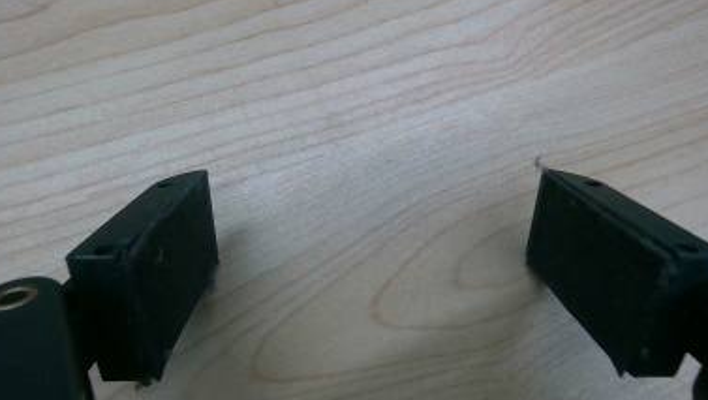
* **closer one (the surface at x=42, y=29, the surface at x=584, y=226):** The surface at x=584, y=226
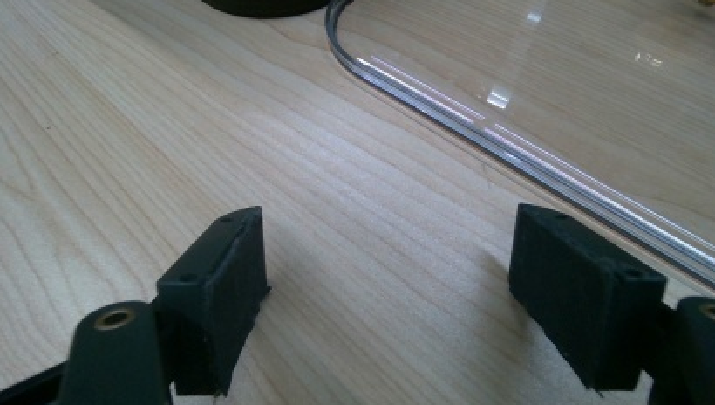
* **closer one (the surface at x=527, y=157, the surface at x=599, y=70):** The surface at x=527, y=157
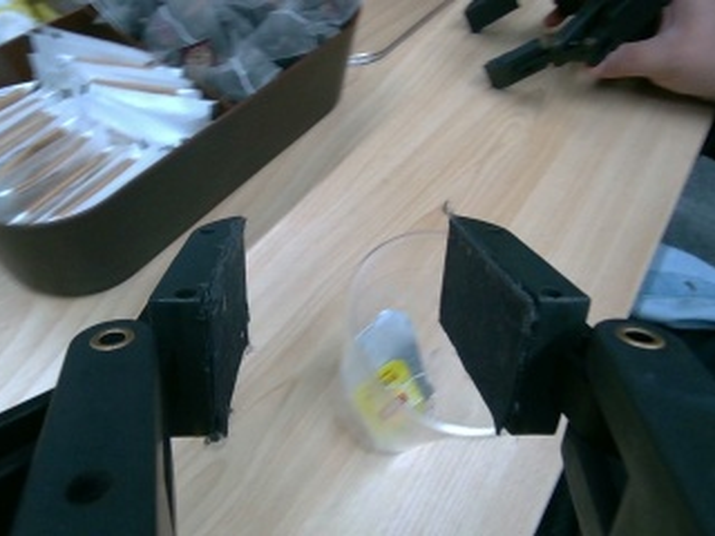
* **closer one (the surface at x=414, y=389, the surface at x=262, y=202):** The surface at x=414, y=389
